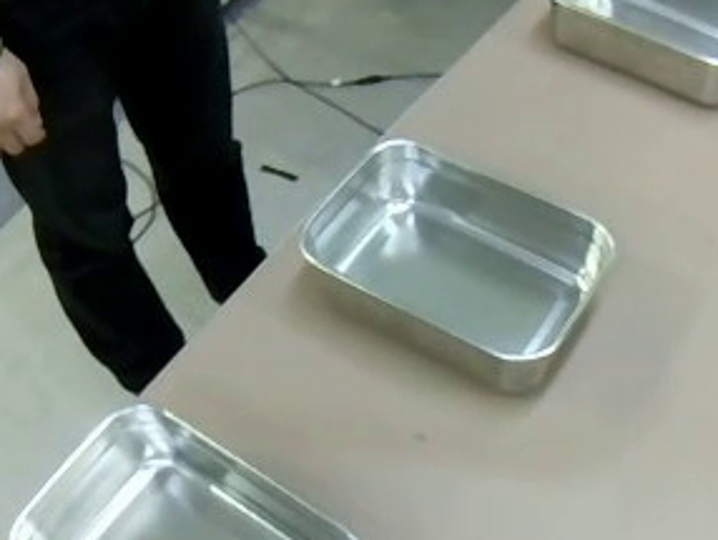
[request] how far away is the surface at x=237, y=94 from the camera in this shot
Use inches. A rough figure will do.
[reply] 84
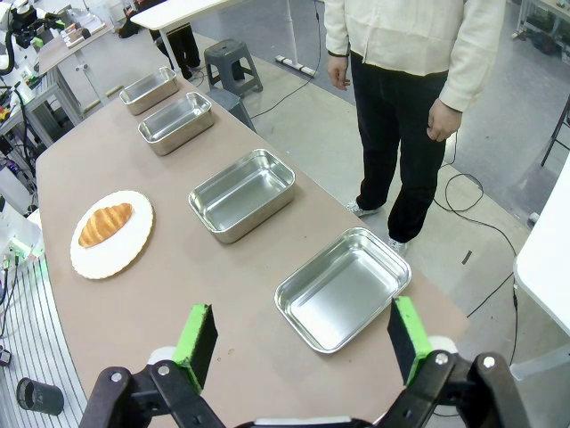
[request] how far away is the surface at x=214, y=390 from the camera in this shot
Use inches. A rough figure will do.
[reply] 17
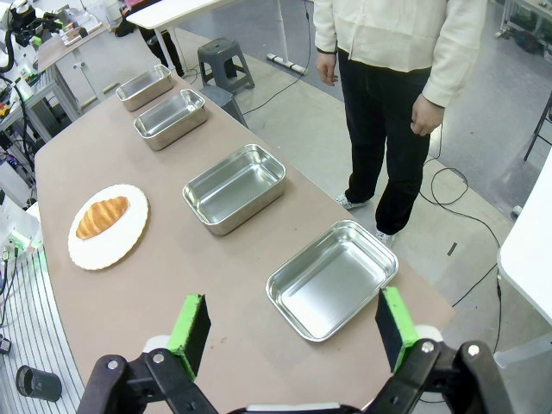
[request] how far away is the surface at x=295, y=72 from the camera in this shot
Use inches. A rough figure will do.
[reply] 98
